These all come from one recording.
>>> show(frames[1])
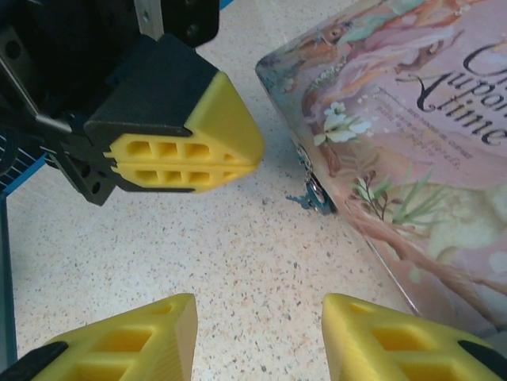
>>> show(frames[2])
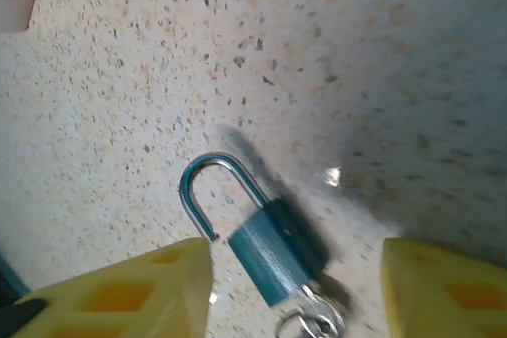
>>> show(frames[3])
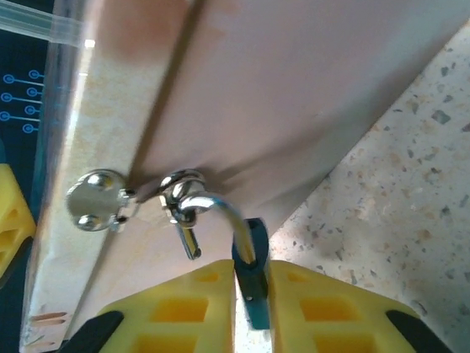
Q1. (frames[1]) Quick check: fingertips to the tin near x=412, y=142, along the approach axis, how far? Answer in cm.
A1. 8 centimetres

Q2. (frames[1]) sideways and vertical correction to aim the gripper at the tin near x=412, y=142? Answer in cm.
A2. 8 centimetres right and 3 centimetres up

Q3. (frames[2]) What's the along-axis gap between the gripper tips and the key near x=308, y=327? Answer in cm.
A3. 1 centimetre

